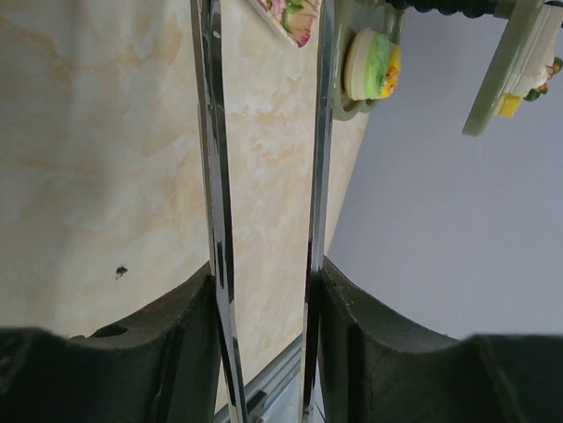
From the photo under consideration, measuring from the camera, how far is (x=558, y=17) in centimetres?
27.1

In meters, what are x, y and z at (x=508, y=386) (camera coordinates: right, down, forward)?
(0.020, 0.015, 0.031)

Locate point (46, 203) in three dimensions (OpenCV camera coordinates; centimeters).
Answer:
(-8.4, -0.3, 12.9)

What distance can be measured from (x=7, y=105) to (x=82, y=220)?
51mm

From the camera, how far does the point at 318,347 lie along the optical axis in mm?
116

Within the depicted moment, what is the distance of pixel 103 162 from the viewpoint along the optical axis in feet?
0.48

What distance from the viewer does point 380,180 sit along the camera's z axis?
59.3cm

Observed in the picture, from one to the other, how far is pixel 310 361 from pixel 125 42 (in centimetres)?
13.5

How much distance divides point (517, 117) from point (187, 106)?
52.7 cm

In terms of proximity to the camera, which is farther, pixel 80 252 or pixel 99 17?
pixel 80 252

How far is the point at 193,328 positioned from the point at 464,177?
0.56 m

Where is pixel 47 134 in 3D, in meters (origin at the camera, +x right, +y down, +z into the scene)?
(-0.079, -0.026, 0.121)

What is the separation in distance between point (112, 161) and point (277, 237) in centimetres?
21.6

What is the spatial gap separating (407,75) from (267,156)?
402 millimetres

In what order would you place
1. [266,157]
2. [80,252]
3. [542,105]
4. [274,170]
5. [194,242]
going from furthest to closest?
[542,105], [274,170], [266,157], [194,242], [80,252]

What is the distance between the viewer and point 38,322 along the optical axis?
140 mm

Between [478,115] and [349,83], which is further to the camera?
[349,83]

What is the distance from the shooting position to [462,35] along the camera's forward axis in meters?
0.55

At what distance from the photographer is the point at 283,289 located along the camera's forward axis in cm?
42.0

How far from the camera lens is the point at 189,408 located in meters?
0.08

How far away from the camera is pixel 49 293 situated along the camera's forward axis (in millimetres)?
141

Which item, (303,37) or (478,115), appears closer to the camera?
(303,37)

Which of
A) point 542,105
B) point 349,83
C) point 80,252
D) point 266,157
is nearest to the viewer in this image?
point 80,252
